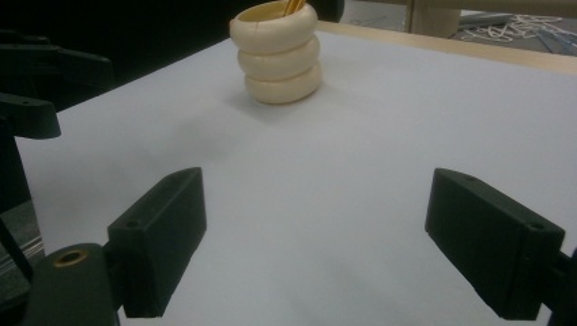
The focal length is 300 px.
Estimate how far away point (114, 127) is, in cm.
39.9
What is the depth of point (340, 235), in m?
0.218
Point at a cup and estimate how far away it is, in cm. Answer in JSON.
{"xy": [275, 40], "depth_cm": 31.3}
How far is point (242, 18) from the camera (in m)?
0.354
